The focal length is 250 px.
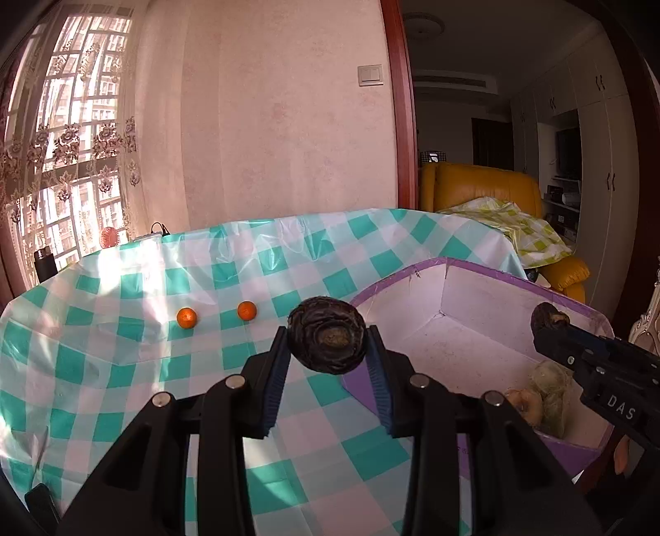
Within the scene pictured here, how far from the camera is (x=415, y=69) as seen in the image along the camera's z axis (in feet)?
9.186

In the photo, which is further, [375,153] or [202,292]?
[375,153]

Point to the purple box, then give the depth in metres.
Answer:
(487, 271), 0.338 metres

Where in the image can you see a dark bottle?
(45, 264)

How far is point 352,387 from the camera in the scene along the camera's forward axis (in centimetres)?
28.1

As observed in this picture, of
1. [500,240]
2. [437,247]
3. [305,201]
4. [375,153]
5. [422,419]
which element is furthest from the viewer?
[305,201]

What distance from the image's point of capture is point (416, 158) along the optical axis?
745mm

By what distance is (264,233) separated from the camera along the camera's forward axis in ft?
1.748

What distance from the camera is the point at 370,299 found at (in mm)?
309

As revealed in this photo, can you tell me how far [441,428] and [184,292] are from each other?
52.0 cm

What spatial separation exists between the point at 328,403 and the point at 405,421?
0.804ft

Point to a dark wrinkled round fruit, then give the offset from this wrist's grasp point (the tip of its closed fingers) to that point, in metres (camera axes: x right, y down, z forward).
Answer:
(327, 339), offset (0.000, -0.006, -0.025)

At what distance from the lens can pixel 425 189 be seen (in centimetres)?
137.5

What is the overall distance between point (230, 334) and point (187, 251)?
20.0 cm

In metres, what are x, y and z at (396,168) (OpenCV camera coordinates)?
(0.228, -0.347, 0.785)

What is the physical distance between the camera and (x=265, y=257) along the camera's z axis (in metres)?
0.537

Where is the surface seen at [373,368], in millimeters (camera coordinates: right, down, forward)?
(18, 39, 97)

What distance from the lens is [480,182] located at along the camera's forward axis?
3.873ft

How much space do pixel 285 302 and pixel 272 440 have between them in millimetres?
292

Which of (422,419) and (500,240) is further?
(500,240)
